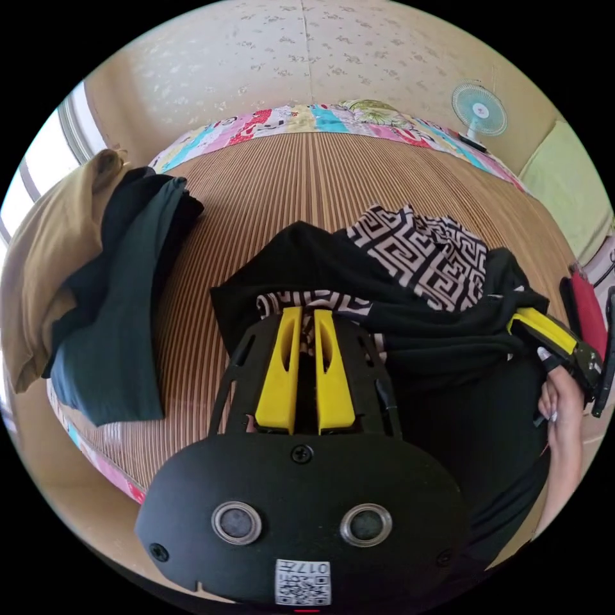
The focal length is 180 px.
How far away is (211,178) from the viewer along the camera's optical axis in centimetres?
35.9

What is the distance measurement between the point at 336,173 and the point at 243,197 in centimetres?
20.6

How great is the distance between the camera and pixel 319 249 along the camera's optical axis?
8.43 inches

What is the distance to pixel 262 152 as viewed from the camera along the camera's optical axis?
39.5 cm

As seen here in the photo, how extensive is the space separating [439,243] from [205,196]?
47.5cm

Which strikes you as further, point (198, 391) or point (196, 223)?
point (196, 223)

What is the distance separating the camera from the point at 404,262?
0.672 feet

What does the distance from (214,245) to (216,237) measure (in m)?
0.019

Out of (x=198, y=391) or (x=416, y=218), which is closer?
(x=198, y=391)

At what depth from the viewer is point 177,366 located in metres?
0.186

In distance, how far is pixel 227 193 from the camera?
0.315 metres

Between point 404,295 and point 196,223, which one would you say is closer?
point 404,295

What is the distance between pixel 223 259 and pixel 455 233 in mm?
384

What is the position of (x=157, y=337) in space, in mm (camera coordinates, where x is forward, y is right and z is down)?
(202, -214, 34)

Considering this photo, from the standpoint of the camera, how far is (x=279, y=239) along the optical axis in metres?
0.235

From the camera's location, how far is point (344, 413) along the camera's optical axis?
0.207 feet

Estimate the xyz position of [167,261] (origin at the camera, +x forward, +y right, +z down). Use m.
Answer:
(0.228, -0.225, -0.082)

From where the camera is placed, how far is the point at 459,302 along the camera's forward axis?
18.4 cm

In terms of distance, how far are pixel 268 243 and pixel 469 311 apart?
28.6 cm

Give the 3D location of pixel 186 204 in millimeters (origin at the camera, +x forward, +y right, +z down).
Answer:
(252, -227, -199)

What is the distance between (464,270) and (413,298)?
12.2cm
